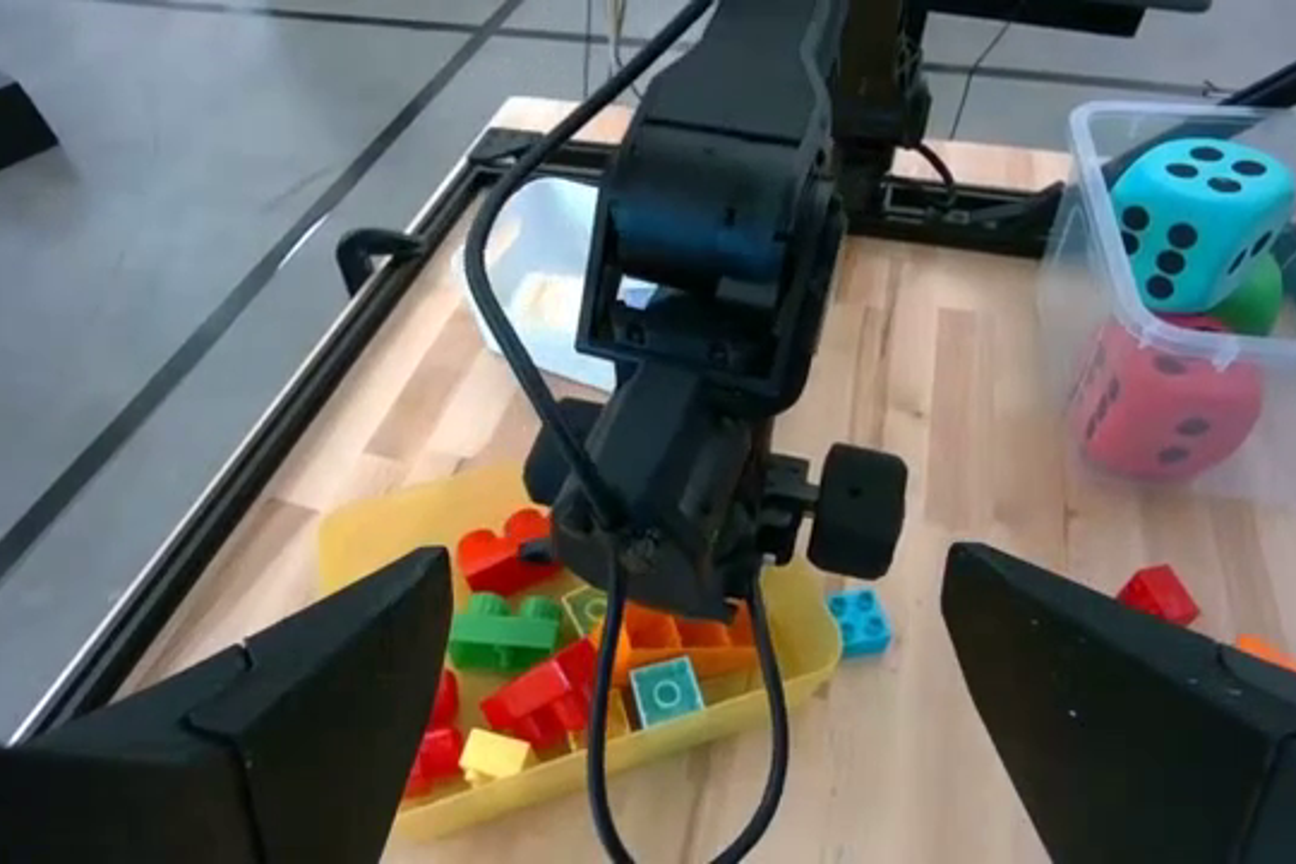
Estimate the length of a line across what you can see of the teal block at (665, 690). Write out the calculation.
Physical size ~ 3.4 cm
Edge pixels: (634, 700), (696, 682)
Apparent size = sqrt((696 - 634)**2 + (700 - 682)**2) = 65 px
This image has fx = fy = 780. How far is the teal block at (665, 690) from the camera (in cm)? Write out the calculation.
Depth = focal length * physical size / apparent size = 780 * 3.4 / 65 = 40.8 cm
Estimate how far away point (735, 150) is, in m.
0.245
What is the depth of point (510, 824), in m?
0.404
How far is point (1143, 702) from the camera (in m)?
0.071
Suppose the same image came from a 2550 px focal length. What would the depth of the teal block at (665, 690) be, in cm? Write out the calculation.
Depth = focal length * physical size / apparent size = 2550 * 3.4 / 65 = 133.4 cm
